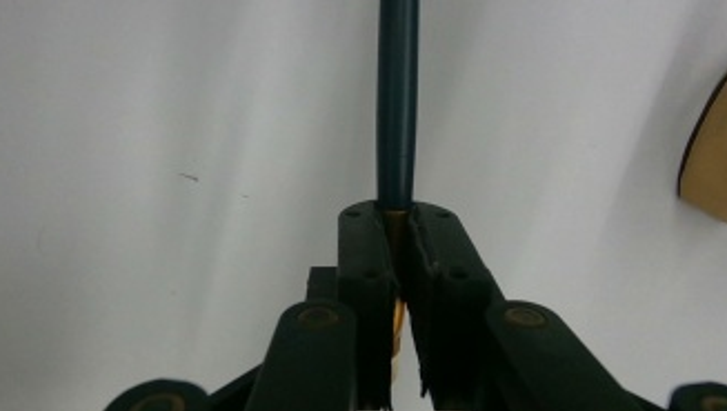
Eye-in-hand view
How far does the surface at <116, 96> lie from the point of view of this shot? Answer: The depth is 14.5cm.
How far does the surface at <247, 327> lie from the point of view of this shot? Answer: The depth is 18.1cm.
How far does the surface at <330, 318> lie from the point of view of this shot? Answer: The depth is 6.8cm.
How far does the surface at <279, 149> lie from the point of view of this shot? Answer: The depth is 16.7cm.
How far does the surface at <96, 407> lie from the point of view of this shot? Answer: The depth is 16.9cm.
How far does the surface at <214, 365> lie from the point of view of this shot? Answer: The depth is 18.0cm.
